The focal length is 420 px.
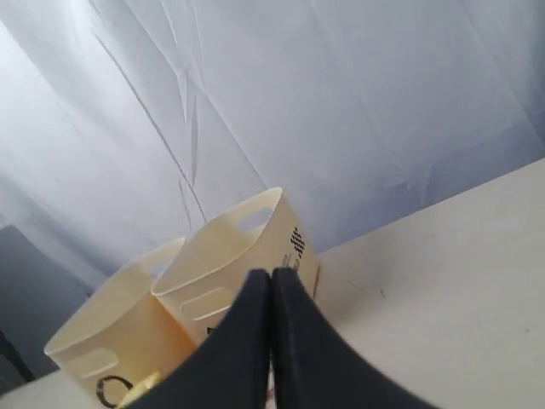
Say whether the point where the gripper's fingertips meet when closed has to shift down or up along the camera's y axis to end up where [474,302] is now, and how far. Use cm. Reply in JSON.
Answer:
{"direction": "down", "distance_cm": 8.5}

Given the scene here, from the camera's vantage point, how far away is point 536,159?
0.714 meters

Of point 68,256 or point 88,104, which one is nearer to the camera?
point 88,104

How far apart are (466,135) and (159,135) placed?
0.575 metres

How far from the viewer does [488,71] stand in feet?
2.219

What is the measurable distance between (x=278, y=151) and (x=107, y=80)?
364 millimetres

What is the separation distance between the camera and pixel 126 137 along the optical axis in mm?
870

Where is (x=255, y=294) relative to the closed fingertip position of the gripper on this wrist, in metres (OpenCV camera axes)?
(-0.003, -0.007, -0.022)

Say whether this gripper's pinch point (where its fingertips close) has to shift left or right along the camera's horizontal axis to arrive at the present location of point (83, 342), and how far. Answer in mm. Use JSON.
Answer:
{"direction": "left", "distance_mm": 237}

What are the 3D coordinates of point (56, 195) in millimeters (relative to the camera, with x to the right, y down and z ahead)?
(-493, 21, 972)

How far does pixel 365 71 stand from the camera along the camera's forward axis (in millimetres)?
715

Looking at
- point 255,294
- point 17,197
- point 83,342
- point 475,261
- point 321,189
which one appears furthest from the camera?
point 17,197

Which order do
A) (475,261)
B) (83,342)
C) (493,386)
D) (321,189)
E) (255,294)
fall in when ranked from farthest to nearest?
(321,189)
(83,342)
(475,261)
(493,386)
(255,294)

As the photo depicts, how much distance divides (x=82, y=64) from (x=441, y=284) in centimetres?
74.8

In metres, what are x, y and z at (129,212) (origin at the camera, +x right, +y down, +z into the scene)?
(-0.319, 0.059, 0.949)

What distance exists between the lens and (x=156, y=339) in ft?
1.826

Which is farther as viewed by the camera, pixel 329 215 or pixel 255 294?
pixel 329 215

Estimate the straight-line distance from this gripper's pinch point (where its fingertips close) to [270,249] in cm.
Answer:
41.1

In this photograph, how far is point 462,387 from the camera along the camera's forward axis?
1.159ft

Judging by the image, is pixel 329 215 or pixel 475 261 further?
pixel 329 215

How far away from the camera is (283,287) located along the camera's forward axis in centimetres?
10.2

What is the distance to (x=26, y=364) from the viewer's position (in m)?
1.122

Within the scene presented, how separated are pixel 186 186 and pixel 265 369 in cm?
83.1

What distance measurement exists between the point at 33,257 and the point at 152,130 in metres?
0.641

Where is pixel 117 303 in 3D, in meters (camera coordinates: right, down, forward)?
(-0.267, 0.204, 0.735)

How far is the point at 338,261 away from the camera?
65.9cm

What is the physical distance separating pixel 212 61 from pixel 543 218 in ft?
1.879
